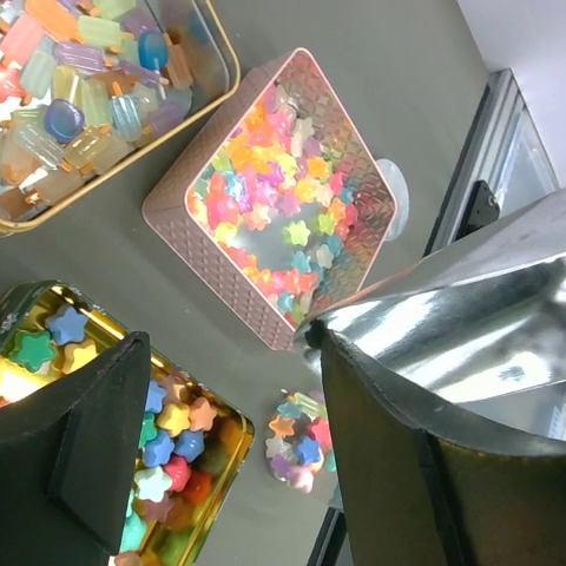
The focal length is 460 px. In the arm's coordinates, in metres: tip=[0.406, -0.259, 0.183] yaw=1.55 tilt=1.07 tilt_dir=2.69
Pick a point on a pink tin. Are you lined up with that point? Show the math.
Pink tin: pixel (284, 224)
Going straight down, the gripper lands at: (82, 328)
Gap right in the image ~ 0.171 m
Gap up in the image ~ 0.082 m
Image right, in the arm's axes = (cos(yaw), sin(yaw)) = (cos(1.55), sin(1.55)) = (0.021, 1.000)
Image up, in the arm's axes = (-sin(yaw), cos(yaw)) = (-1.000, 0.021)
Move = gap right * image right + gap up * image up = 0.171 * (0.021, 1.000) + 0.082 * (-1.000, 0.021) = (-0.078, 0.173) m
New position = tip + move = (0.406, -0.259) + (-0.078, 0.173) = (0.328, -0.086) m
Length of the move = sqrt((-0.078)**2 + 0.173**2) = 0.190 m
Lined up (within 0.02 m)? 0.190 >= 0.02, so no
